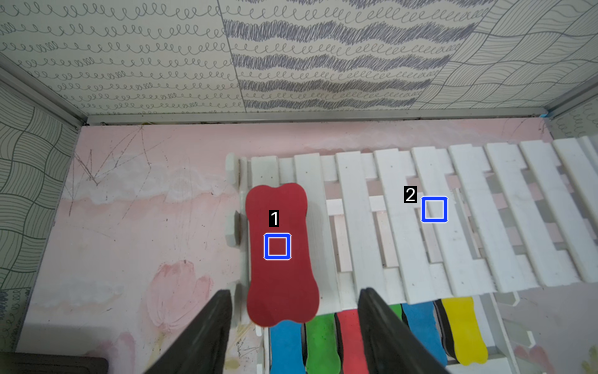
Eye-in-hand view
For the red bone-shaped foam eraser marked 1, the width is three centimetres.
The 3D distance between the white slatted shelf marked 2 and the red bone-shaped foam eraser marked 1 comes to eleven centimetres.
